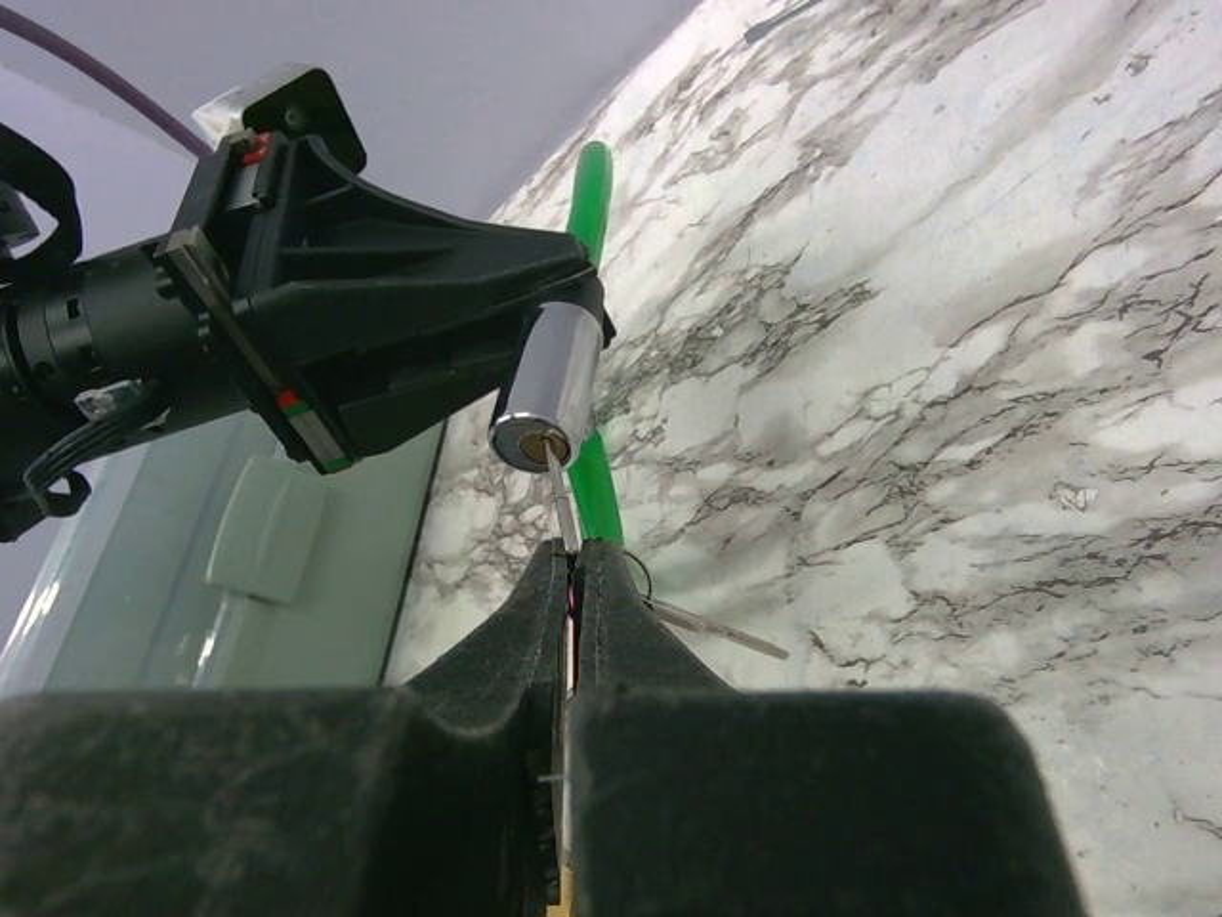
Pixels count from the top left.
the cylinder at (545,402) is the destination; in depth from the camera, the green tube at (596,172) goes closer
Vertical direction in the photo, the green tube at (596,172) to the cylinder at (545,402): down.
